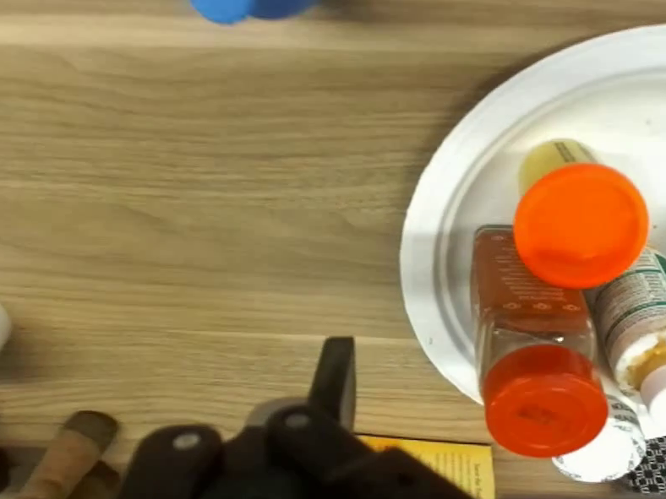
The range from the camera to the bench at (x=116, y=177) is 32 cm.
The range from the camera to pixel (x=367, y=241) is 31 cm.
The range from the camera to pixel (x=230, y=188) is 31 cm.
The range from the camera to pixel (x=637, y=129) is 26 cm.
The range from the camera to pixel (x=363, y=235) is 31 cm.
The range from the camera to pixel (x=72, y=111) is 30 cm.
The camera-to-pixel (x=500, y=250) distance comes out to 27 cm.
